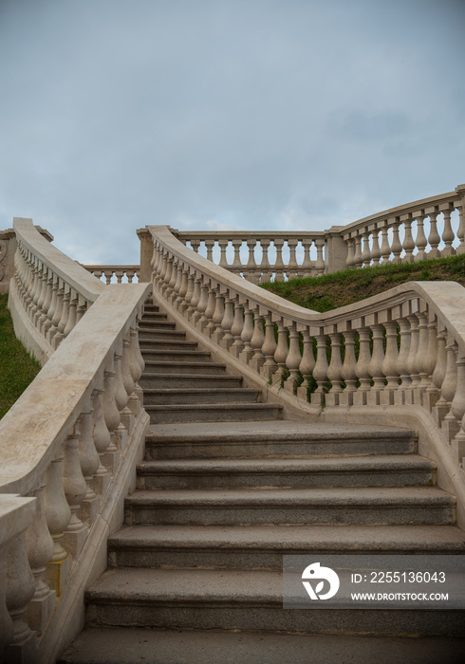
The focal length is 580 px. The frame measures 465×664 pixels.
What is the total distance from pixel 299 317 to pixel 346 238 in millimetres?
5300

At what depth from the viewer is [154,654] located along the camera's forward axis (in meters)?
2.60

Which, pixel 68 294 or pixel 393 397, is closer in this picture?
pixel 393 397

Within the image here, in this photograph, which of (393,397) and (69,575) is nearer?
(69,575)

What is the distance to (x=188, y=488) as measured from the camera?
12.8 ft

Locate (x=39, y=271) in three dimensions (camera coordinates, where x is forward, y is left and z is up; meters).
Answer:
(7.12, 2.38, 0.74)

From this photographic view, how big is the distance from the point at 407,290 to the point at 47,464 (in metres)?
2.88

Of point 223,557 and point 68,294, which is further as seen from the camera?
point 68,294

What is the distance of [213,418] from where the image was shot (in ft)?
18.4

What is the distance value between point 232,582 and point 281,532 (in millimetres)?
485

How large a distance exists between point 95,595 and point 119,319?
1724mm

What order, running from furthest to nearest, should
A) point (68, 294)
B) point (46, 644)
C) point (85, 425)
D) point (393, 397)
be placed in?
point (68, 294)
point (393, 397)
point (85, 425)
point (46, 644)

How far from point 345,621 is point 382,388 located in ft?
7.80

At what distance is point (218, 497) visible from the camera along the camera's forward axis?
11.9ft

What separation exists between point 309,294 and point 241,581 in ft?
20.2

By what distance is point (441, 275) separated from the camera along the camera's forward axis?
7453 mm

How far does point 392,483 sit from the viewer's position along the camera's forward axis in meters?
3.85

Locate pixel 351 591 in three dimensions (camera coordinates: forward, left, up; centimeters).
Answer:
(286, -59, -129)

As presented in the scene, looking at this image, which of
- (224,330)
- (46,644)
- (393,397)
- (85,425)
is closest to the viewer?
(46,644)

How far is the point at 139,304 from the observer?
432cm

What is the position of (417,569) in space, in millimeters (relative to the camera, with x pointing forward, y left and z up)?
(3045, -973, -1253)

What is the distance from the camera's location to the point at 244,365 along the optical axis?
22.1ft

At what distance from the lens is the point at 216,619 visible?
113 inches
